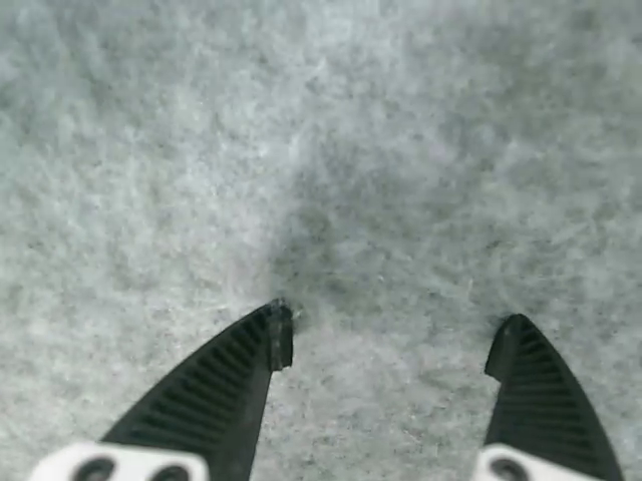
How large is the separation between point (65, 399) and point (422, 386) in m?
0.103

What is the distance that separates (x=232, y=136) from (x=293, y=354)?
57mm

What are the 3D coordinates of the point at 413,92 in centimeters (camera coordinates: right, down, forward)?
(2.1, -3.1, 10.0)

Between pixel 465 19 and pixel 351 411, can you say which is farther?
pixel 351 411

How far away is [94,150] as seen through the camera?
10.7cm

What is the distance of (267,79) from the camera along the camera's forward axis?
10.0 cm

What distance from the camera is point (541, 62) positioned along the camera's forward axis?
9.7cm

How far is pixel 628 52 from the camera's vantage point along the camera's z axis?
9.5cm

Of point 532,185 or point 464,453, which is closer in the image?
point 532,185

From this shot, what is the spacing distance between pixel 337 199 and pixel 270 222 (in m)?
0.018

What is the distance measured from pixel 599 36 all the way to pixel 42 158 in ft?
0.413

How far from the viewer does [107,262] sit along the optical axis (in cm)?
11.7

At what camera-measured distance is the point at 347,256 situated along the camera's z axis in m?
0.115

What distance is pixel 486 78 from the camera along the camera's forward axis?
98 mm

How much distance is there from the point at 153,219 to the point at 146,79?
33mm

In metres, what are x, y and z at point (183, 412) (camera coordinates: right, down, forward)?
(-0.025, 0.033, 0.086)

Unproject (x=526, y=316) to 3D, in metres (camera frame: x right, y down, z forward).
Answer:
(0.054, 0.021, 0.119)

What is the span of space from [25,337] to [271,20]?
0.106m

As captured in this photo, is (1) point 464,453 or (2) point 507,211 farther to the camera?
(1) point 464,453

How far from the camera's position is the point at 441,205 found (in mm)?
109

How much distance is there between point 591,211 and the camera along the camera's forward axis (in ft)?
0.354
